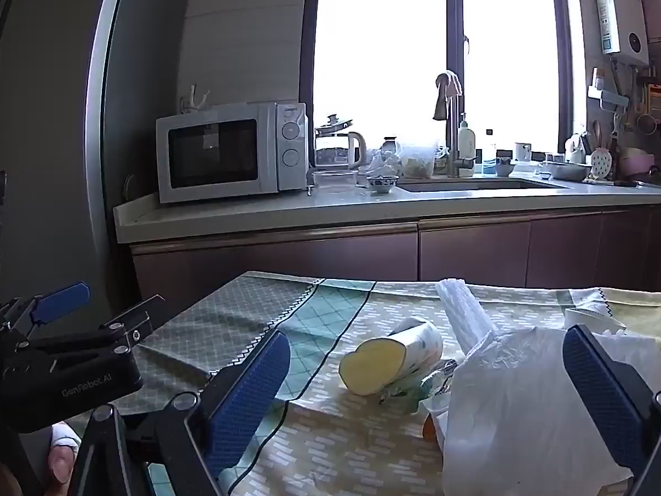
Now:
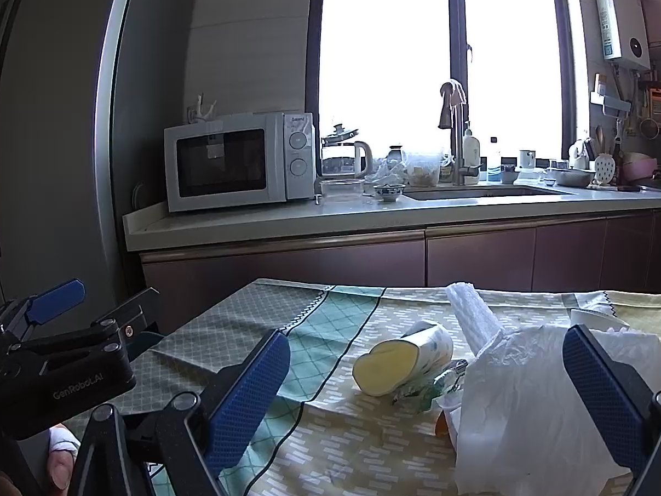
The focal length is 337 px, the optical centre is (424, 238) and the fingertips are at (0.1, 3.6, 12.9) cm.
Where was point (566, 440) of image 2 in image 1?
[558, 449]
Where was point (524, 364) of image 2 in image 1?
[515, 368]
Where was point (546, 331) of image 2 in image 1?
[539, 334]
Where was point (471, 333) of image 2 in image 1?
[461, 332]
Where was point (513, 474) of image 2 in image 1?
[502, 482]
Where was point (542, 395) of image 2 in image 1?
[534, 401]
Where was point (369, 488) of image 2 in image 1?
[354, 492]
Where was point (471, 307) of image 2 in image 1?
[462, 305]
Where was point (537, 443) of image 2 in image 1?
[527, 451]
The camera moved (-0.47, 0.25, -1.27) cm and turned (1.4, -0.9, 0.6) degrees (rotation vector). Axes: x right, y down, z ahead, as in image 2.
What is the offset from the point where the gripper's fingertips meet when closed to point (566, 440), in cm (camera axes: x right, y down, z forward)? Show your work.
Match in image 1: (558, 449)
Lens distortion: significant, but it mostly cancels in the depth
Without the rotation = (558, 449) rotated by (-1.4, 0.9, -0.6) degrees = (569, 461)
Shift in y = 461 - 440 = 21 px
Pixels from centre = 461 - 238 = 223 px
Depth = (focal length * move down - pixels from centre * move ahead) / shift = (337 * 0.25 - 223 * (-1.27)) / 21 = (84.25 - (-283.21)) / 21 = 367.46 / 21 = 17.5 cm
Right of the camera: about 9.1 cm
Down from the camera: about 13.0 cm
Offset = (right, down, depth) - fingertips = (9.1, 13.0, 17.5) - (0.1, 3.6, 12.9) = (9.0, 9.4, 4.6) cm
Would the fingertips close on that exact spot? no
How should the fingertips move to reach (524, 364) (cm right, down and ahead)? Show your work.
Match in image 1: (515, 368)
Lens distortion: significant, but it mostly cancels in the depth
Without the rotation = (515, 368) rotated by (-1.4, 0.9, -0.6) degrees = (523, 377)
Shift in y = 377 - 364 = 13 px
Pixels from centre = 377 - 238 = 139 px
Depth = (focal length * move down - pixels from centre * move ahead) / shift = (337 * 0.25 - 139 * (-1.27)) / 13 = (84.25 - (-176.53)) / 13 = 260.78 / 13 = 20.1 cm
Right of the camera: about 6.4 cm
Down from the camera: about 8.2 cm
Offset = (right, down, depth) - fingertips = (6.4, 8.2, 20.1) - (0.1, 3.6, 12.9) = (6.3, 4.6, 7.2) cm
Would the fingertips close on that exact spot? no
